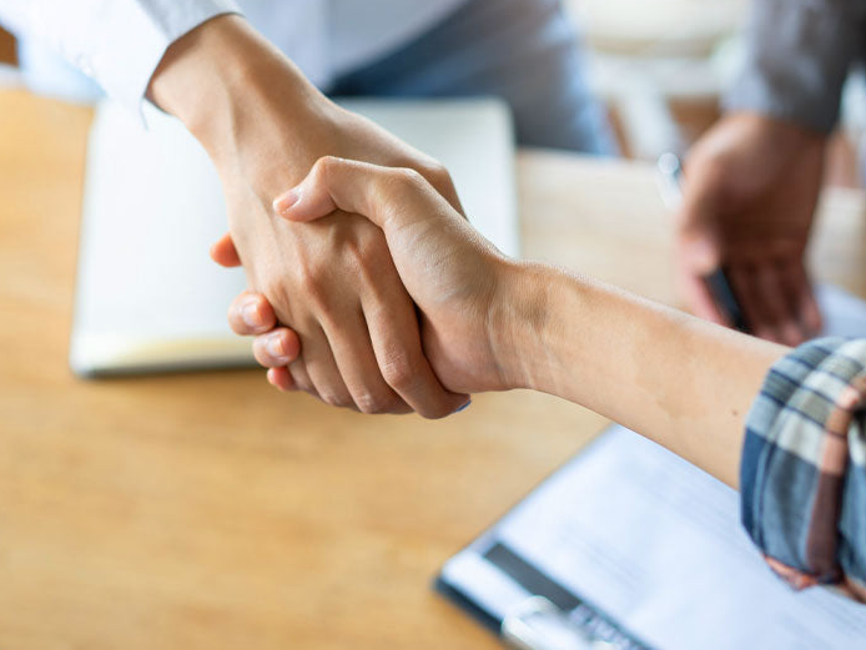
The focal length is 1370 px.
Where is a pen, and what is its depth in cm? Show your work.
Location: (719, 273)
Endpoints: (659, 156), (741, 331)
Size in pixels = √((741 - 659)² + (331 - 156)²) = 193 px
Physical size ≈ 12.6 cm
Distance = focal length × physical size / size in pixels = 1370 × 12.6 / 193 = 89.4 cm
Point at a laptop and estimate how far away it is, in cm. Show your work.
Location: (186, 215)
Endpoints: (77, 282), (512, 132)
Size in pixels = √((512 - 77)² + (282 - 132)²) = 460 px
Physical size ≈ 29.8 cm
Distance = focal length × physical size / size in pixels = 1370 × 29.8 / 460 = 88.8 cm
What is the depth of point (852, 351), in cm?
60.4
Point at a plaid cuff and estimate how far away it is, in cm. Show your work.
Location: (811, 448)
Endpoints: (771, 565), (849, 341)
Size in pixels = √((849 - 771)² + (565 - 341)²) = 237 px
Physical size ≈ 10.2 cm
Distance = focal length × physical size / size in pixels = 1370 × 10.2 / 237 = 59.0 cm
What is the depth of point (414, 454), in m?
0.801
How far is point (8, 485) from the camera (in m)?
0.775
